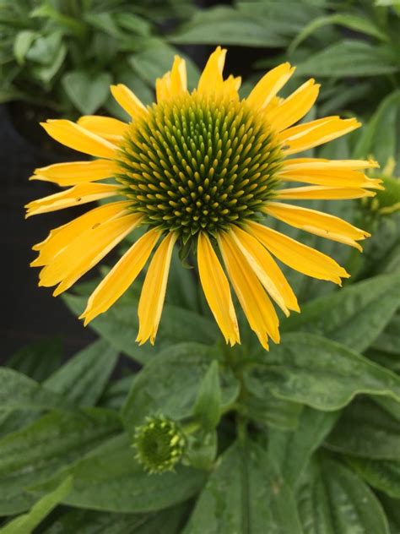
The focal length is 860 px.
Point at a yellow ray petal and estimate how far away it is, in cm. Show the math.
Location: (250, 292)
Edge pixels: (221, 231), (275, 342)
Span in pixels = √((275 - 221)² + (342 - 231)²) = 123 px
Physical span ≈ 3.0 cm
Depth = focal length · physical span / span in pixels = 860 · 3.0 / 123 = 21.0 cm
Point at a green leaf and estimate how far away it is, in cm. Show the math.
Location: (124, 482)
Edge pixels: (29, 488), (202, 485)
Span in pixels = √((202 - 29)² + (488 - 485)²) = 173 px
Physical span ≈ 5.4 cm
Depth = focal length · physical span / span in pixels = 860 · 5.4 / 173 = 26.8 cm
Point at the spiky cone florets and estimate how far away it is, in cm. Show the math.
Location: (198, 164)
Edge pixels: (117, 176), (281, 152)
Span in pixels = √((281 - 117)² + (176 - 152)²) = 166 px
Physical span ≈ 4.3 cm
Depth = focal length · physical span / span in pixels = 860 · 4.3 / 166 = 22.3 cm
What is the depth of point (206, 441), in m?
0.251
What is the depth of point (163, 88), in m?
0.242
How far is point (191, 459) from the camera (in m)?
0.248
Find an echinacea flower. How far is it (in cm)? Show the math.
Location: (202, 194)
Edge pixels: (29, 215), (376, 164)
Span in pixels = √((376 - 29)² + (215 - 164)²) = 351 px
Physical span ≈ 9.1 cm
Depth = focal length · physical span / span in pixels = 860 · 9.1 / 351 = 22.3 cm
